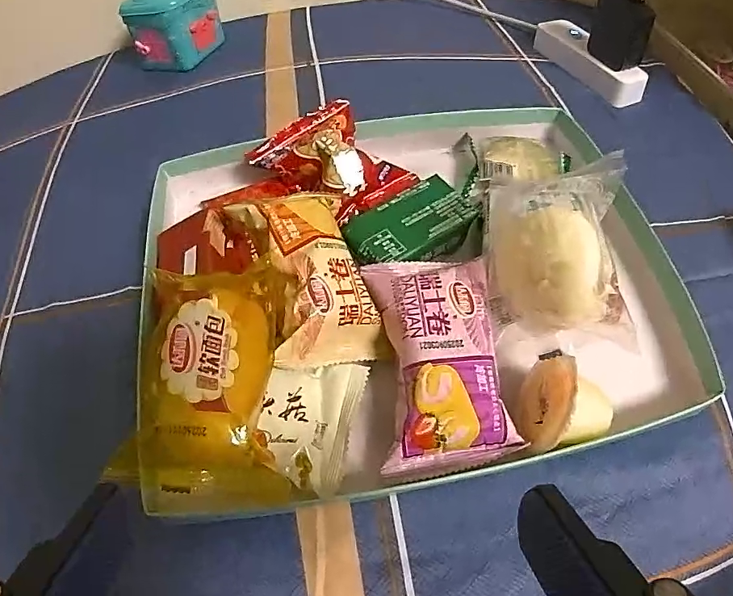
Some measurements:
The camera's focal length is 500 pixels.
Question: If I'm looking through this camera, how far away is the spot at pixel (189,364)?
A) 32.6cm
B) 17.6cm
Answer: B)

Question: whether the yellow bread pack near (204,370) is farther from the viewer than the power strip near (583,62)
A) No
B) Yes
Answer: A)

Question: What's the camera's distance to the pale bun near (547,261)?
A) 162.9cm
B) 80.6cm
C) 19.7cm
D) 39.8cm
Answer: C)

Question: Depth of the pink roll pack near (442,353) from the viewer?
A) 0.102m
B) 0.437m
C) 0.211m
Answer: C)

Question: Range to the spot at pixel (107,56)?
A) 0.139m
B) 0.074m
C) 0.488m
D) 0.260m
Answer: C)

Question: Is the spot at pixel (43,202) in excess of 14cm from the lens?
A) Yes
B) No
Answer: A)

